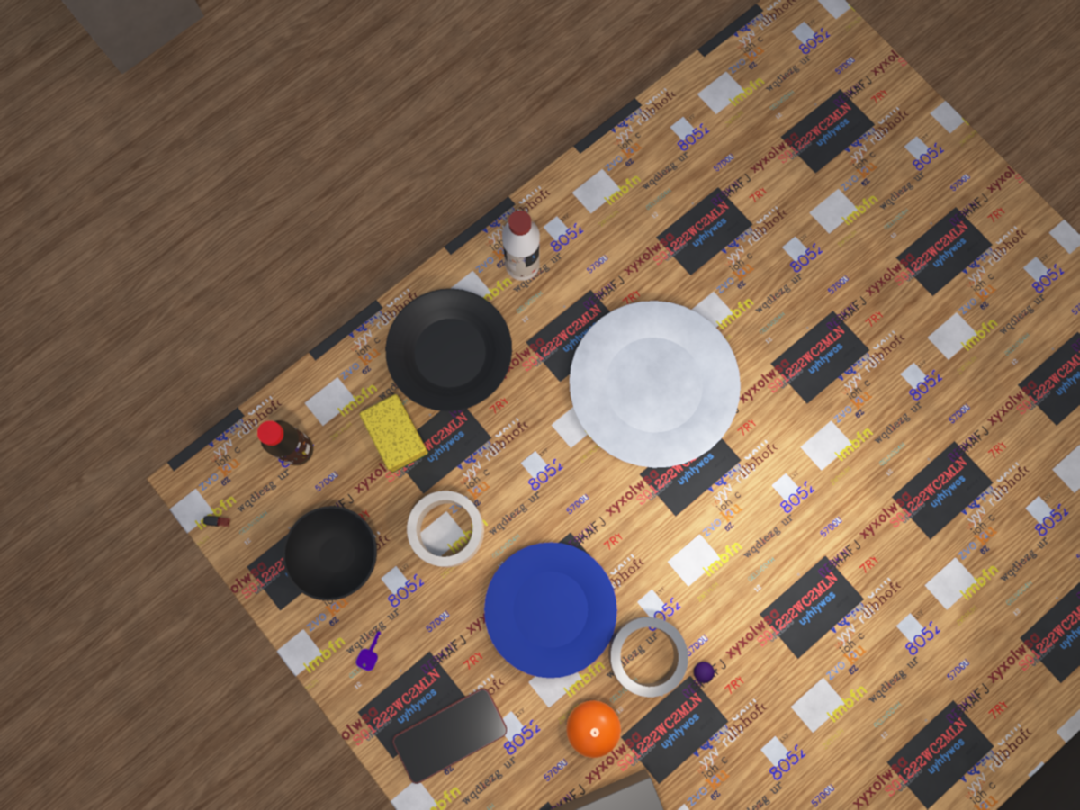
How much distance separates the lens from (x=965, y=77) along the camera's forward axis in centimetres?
223.7

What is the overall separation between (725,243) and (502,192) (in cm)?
88.7

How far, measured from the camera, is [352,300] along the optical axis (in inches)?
83.92

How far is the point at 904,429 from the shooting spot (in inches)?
53.29

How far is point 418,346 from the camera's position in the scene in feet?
4.509

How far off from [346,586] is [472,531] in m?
0.190

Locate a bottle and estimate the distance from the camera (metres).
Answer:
[285, 442], 1.234 metres

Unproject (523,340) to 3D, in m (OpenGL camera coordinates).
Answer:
(-0.024, 0.093, -1.380)

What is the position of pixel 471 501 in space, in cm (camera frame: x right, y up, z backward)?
(-9.3, -13.0, -128.6)

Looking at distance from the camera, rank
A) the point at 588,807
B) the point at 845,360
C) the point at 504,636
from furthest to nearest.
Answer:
the point at 845,360 > the point at 504,636 > the point at 588,807

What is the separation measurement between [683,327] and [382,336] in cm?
43.4

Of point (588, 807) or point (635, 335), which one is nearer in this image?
point (588, 807)

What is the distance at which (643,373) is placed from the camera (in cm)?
136.6

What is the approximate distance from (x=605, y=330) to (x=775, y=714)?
22.50 inches

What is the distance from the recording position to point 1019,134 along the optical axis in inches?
86.95

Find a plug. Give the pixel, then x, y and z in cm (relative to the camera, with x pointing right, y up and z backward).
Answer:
(216, 521), at (-44.5, -16.0, -131.6)

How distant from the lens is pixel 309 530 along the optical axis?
1.307 metres

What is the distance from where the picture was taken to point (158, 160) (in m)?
2.198
